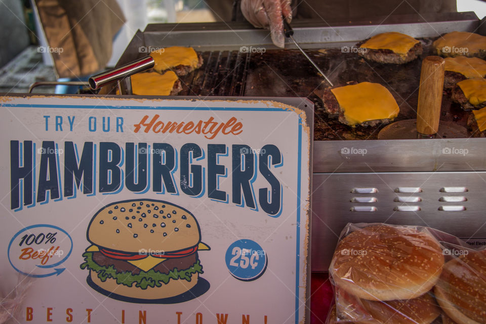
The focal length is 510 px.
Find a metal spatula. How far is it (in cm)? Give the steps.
Location: (290, 35)
Edges: (283, 17), (331, 86)
Size in the image = √((331 − 283)² + (86 − 17)²) = 84 px
Real size ≈ 14.7 cm
Distance from the camera = focal length × real size ÷ size in the image = 510 × 14.7 ÷ 84 = 89.2 cm
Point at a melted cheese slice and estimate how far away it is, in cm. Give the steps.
Location: (366, 103)
Edges: (335, 97), (399, 108)
Size in the image = √((399 − 335)² + (108 − 97)²) = 65 px
Real size ≈ 8.9 cm
Distance from the camera = focal length × real size ÷ size in the image = 510 × 8.9 ÷ 65 = 69.8 cm
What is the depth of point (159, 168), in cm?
53.5
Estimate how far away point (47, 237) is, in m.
0.543
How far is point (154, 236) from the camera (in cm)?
53.9
